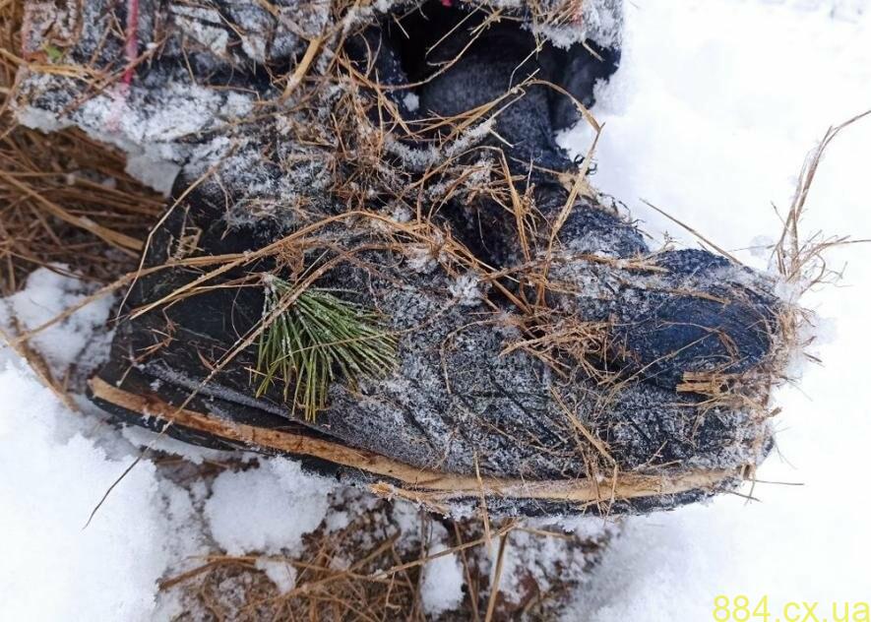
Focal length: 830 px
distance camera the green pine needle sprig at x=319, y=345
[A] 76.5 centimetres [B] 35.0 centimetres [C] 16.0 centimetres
[B]

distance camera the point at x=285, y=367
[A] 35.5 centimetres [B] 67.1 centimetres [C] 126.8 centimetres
[A]

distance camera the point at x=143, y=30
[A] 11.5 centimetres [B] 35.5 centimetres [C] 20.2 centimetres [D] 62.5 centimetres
[B]

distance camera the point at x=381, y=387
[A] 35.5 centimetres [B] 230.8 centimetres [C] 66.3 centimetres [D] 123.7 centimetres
[A]

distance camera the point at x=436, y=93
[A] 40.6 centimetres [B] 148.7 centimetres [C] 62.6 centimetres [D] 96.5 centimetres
[A]

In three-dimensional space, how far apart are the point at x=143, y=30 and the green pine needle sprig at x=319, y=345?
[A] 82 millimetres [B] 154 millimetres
[B]

